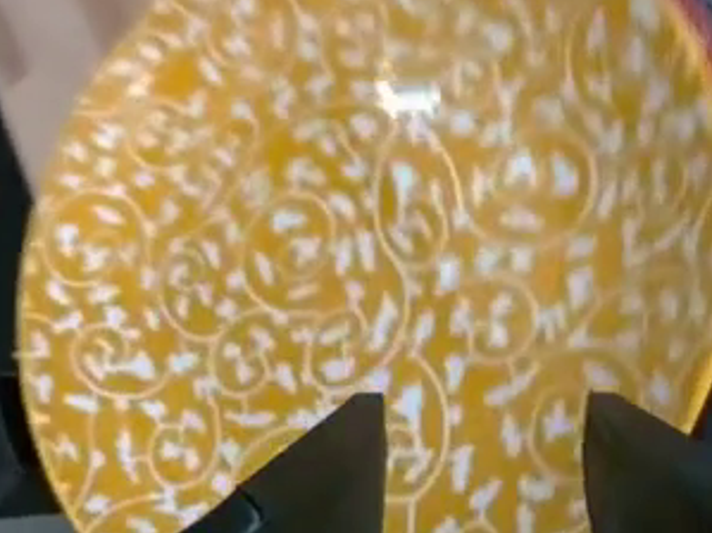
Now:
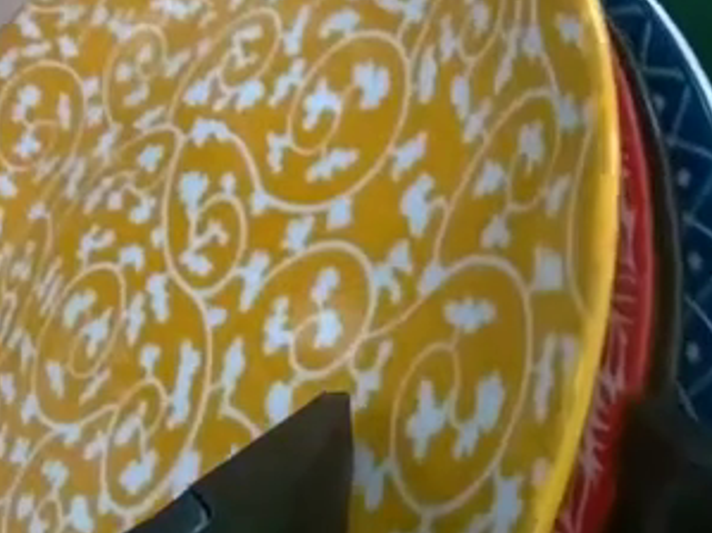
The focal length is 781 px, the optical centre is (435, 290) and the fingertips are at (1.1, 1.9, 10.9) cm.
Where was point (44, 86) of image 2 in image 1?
out of view
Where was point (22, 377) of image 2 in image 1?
[229, 251]
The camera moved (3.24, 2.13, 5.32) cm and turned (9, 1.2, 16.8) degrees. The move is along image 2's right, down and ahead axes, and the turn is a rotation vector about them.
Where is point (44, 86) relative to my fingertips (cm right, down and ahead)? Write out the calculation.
In image 1: out of view, so can't triangulate
Depth by eye ≈ 19.9 cm
Right of the camera = (x - centre x) * depth / focal length = (44 - 435) * 19.9 / 781 = -10.0 cm
Down from the camera = (y - centre y) * depth / focal length = (86 - 290) * 19.9 / 781 = -5.2 cm
Offset = (right, down, depth) - fingertips = (-10.0, -5.2, 19.9) - (1.1, 1.9, 10.9) = (-11.1, -7.1, 9.0) cm
If I closed now, would that point be between the fingertips? no
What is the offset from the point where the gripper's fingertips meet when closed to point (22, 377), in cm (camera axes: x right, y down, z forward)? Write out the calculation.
In image 1: (229, 251)
Lens distortion: small
Without the rotation = (229, 251) rotated by (-9, -1.2, -16.8) degrees = (225, 437)
Parallax in x = 225 - 22 = 203 px
Pixels from centre = 225 - 435 = -210 px
Depth = (focal length * move right - pixels from centre * move ahead) / parallax = (781 * 3.24 - (-210) * 5.32) / 203 = (2530.44 - (-1117.2)) / 203 = 3647.64 / 203 = 18.0 cm
Right of the camera = (x - centre x) * depth / focal length = (22 - 435) * 18.0 / 781 = -9.5 cm
Down from the camera = (y - centre y) * depth / focal length = (377 - 290) * 18.0 / 781 = 2.0 cm
Offset = (right, down, depth) - fingertips = (-9.5, 2.0, 18.0) - (1.1, 1.9, 10.9) = (-10.6, 0.1, 7.1) cm
If I closed now, would that point be between the fingertips? no
